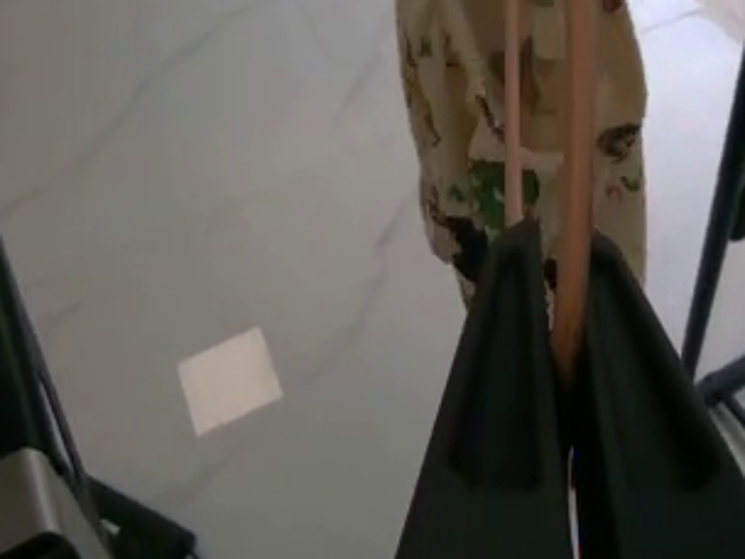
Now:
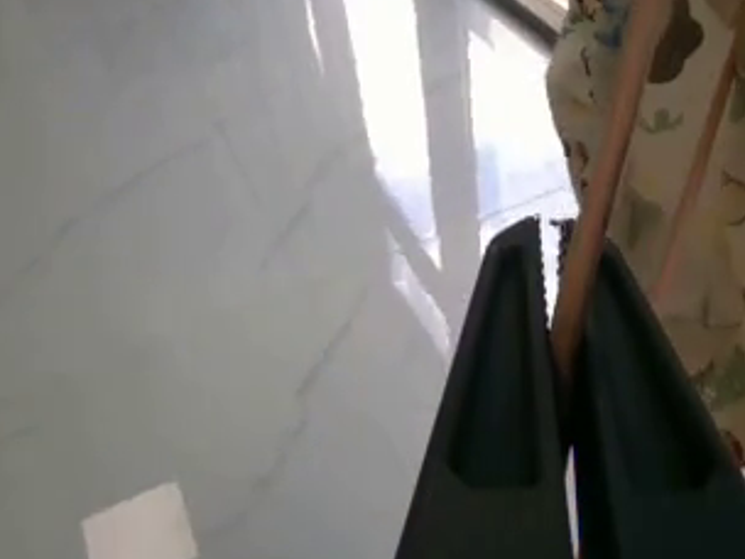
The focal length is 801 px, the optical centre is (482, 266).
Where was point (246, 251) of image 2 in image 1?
[318, 106]
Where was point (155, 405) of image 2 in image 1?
[242, 258]
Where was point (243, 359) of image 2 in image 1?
[322, 213]
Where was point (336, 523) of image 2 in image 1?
[419, 368]
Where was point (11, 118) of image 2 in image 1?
out of view
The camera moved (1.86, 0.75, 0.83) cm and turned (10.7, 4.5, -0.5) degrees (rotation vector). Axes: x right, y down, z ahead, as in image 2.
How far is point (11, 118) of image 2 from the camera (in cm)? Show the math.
Same point in image 1: out of view, so can't triangulate
Depth ≈ 195.9 cm
